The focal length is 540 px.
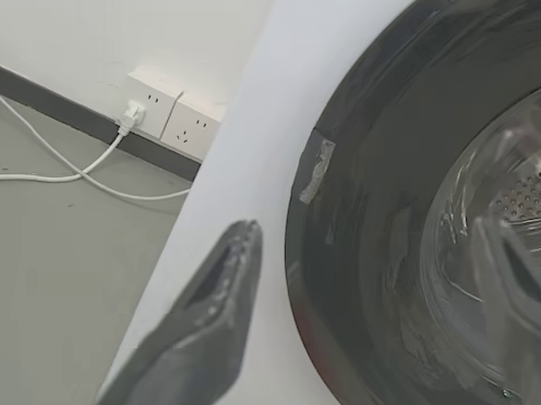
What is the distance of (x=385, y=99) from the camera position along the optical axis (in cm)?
32.1

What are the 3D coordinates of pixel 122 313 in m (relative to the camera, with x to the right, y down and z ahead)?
(-0.206, 0.157, 0.813)

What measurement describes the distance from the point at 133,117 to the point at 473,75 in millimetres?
858

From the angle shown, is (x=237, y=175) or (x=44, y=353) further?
(x=44, y=353)

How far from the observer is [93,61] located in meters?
1.07

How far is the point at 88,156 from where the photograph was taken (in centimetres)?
109.7

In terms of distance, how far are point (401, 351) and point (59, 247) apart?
620mm

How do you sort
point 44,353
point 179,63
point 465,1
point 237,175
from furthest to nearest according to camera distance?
point 179,63
point 44,353
point 237,175
point 465,1

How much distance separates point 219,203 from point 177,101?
70.5cm

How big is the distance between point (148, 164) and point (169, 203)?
12.2cm

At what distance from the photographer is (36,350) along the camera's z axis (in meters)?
0.72

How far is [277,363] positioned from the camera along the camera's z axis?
48.7cm

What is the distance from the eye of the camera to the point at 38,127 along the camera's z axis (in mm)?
1107

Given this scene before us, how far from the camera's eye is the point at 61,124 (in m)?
1.14

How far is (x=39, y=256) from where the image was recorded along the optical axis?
33.42 inches

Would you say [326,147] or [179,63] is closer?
[326,147]

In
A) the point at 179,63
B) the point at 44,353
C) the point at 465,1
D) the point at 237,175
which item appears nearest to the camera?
the point at 465,1

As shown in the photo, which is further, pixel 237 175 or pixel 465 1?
pixel 237 175

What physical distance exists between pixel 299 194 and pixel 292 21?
0.361ft

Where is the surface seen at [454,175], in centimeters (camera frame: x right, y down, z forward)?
(12.8, -1.9, 36.3)

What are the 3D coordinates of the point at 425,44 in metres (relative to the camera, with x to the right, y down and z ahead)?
(0.089, -0.093, 0.300)

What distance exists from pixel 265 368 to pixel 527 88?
0.33m

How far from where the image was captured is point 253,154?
38.5 cm
